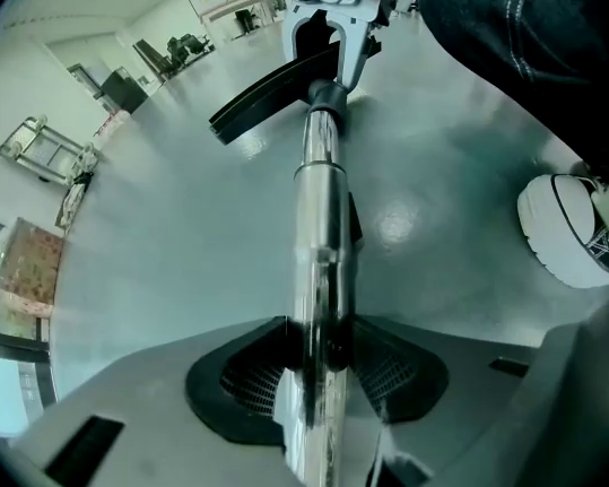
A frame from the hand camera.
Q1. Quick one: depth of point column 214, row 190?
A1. 19.0 cm.

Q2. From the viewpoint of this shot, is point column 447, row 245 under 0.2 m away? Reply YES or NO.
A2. YES.

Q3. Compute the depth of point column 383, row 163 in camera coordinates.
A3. 14.4 cm.

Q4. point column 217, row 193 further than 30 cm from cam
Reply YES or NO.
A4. NO.

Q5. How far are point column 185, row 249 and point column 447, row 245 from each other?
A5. 25.9 cm.

